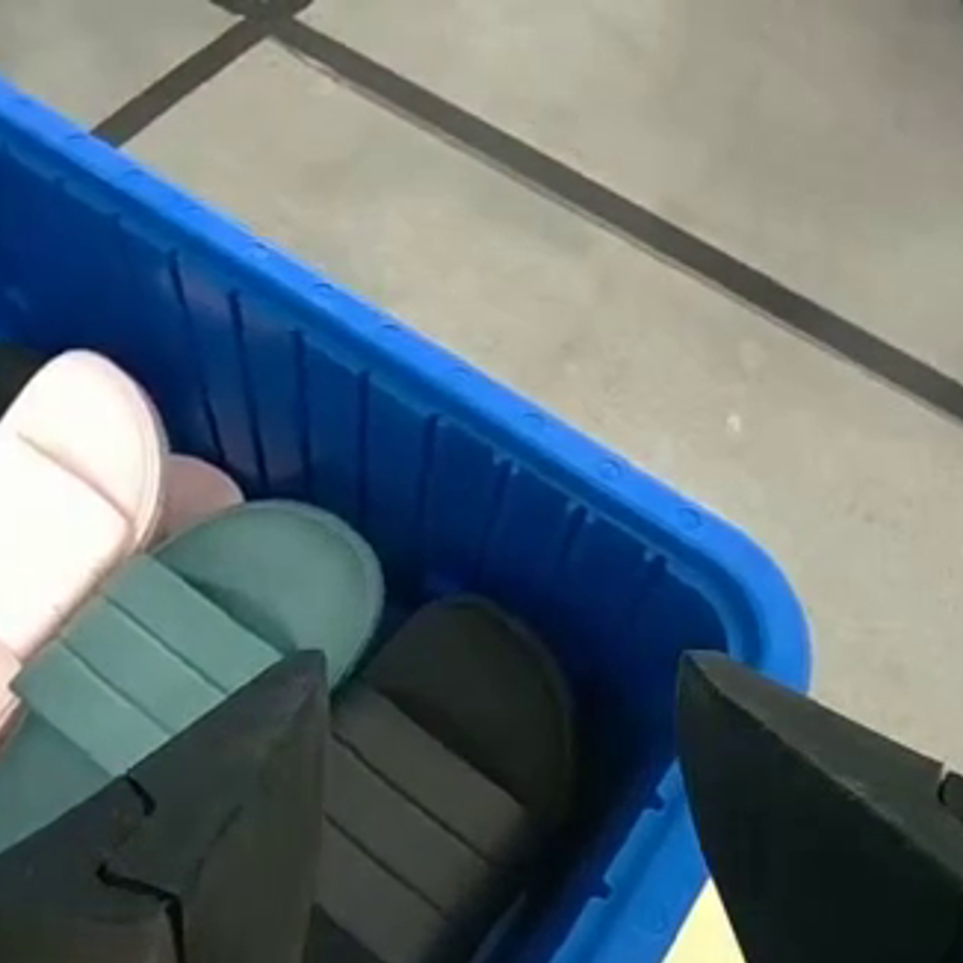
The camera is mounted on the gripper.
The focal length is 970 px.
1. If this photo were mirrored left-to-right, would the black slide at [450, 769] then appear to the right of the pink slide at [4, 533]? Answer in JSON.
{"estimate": "no"}
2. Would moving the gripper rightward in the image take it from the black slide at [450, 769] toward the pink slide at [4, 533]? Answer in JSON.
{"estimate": "no"}
